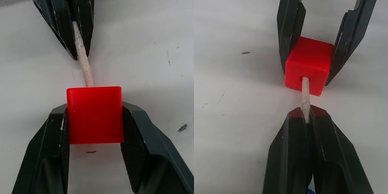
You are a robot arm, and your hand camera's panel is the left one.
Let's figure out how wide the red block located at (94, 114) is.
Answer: Around 27 millimeters.
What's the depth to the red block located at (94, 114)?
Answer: Around 80 millimeters.
